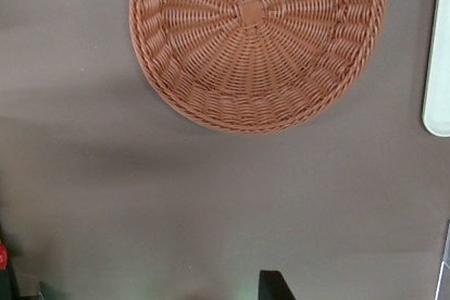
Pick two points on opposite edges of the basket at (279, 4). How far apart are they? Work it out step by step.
Physical size ≈ 28.7 cm
Edge pixels: (130, 4), (384, 4)
Size in the image = 384 - 130 = 254 px
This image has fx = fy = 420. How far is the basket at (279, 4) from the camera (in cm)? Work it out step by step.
Depth = focal length × physical size / size in the image = 420 × 28.7 / 254 = 47.5 cm
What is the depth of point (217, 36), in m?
0.537
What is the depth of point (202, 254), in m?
0.680
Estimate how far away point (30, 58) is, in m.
0.569
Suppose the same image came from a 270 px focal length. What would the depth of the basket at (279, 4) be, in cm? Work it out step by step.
Depth = focal length × physical size / size in the image = 270 × 28.7 / 254 = 30.5 cm
